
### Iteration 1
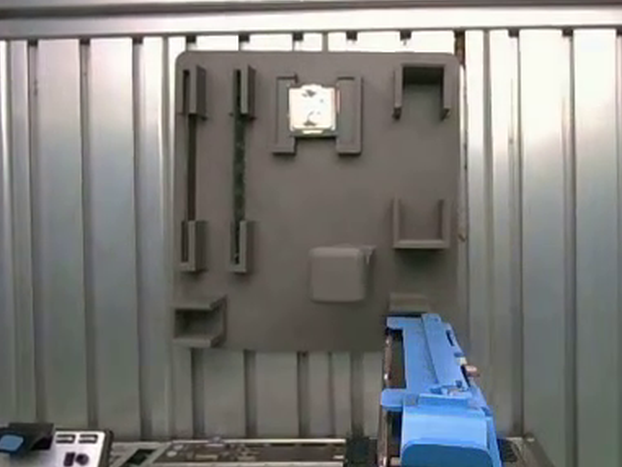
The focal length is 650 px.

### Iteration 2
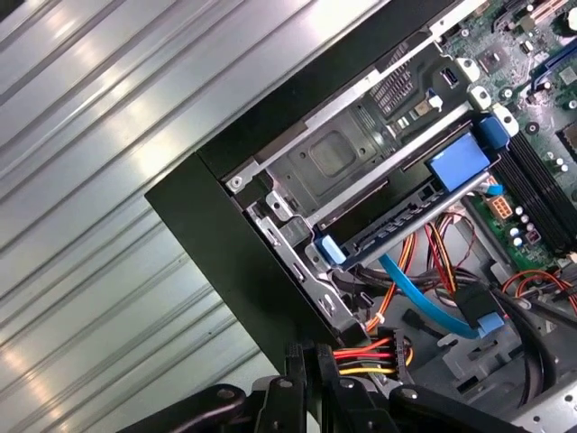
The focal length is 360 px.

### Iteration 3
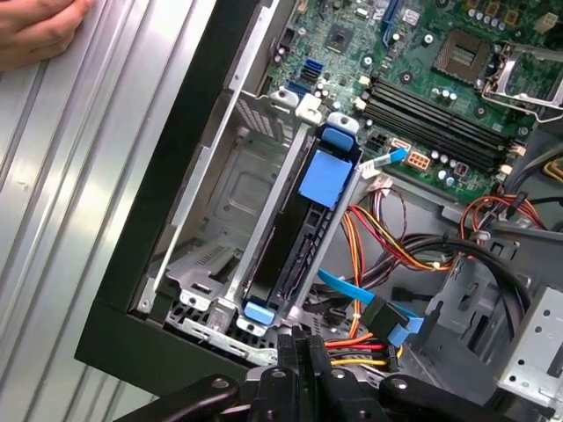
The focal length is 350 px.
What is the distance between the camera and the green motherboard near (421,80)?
0.317 m

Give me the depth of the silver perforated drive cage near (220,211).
0.346 m

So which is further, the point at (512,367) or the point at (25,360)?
The point at (25,360)

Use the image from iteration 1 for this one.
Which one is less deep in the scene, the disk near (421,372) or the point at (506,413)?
The disk near (421,372)

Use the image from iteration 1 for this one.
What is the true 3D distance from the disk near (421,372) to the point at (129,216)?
0.369 m

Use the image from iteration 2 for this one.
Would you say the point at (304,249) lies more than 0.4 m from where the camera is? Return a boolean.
False

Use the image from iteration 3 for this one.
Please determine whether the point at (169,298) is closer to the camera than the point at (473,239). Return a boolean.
True

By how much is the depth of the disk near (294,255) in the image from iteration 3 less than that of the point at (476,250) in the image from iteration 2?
0.143 m

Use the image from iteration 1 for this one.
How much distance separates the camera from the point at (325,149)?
0.470 m

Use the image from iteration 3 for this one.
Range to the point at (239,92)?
0.177 m

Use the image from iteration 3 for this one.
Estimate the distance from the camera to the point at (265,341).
0.197 m

